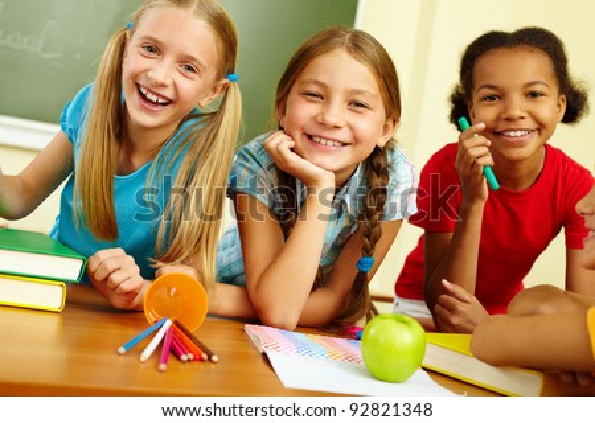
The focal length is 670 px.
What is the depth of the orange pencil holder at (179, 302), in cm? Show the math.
Opposite edges: (143, 302), (208, 302)
True size: about 7.9 cm
Size in pixels = 208 - 143 = 65 px
Depth = focal length * true size / size in pixels = 670 * 7.9 / 65 = 81.4 cm
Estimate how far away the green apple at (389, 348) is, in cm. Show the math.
Opposite edges: (393, 313), (393, 383)
True size: about 7.4 cm
Size in pixels = 383 - 313 = 70 px
Depth = focal length * true size / size in pixels = 670 * 7.4 / 70 = 70.8 cm
